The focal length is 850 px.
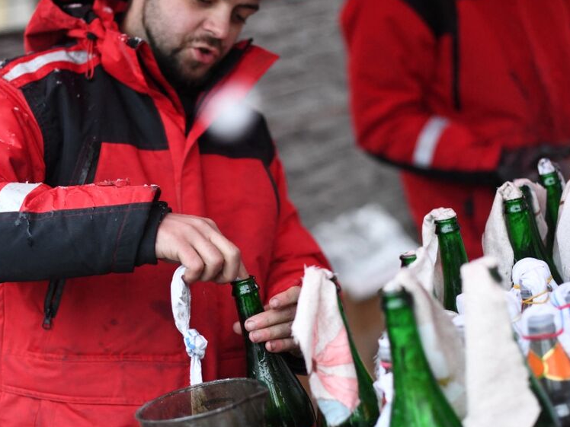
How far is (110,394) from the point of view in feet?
5.59

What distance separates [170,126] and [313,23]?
10.8 feet

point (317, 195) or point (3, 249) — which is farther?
point (317, 195)

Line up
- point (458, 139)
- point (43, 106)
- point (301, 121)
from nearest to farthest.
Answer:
point (43, 106) → point (458, 139) → point (301, 121)

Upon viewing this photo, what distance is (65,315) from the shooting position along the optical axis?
5.64 feet

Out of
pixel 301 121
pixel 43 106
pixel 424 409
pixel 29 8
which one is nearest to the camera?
pixel 424 409

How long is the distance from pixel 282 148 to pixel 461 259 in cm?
316

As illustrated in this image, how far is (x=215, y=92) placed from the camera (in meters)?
1.99

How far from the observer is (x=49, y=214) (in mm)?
1414

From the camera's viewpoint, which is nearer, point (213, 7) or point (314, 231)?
point (213, 7)

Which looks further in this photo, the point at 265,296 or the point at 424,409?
the point at 265,296

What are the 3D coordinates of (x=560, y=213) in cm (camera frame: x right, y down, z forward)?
(53, 0, 164)

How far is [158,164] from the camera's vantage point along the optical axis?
1840 millimetres

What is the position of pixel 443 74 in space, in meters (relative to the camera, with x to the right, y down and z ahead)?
(0.54, -0.48, 2.91)

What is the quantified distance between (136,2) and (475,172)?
126cm

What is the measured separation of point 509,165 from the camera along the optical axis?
2.68m

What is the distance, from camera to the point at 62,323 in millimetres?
1719

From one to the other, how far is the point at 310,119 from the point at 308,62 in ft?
1.10

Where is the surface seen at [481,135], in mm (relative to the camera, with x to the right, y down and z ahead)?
(672, -268, 2891)

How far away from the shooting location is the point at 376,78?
290 centimetres

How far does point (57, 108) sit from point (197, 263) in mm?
636

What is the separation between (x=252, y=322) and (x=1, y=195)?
1.58ft

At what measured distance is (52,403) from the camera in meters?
1.70
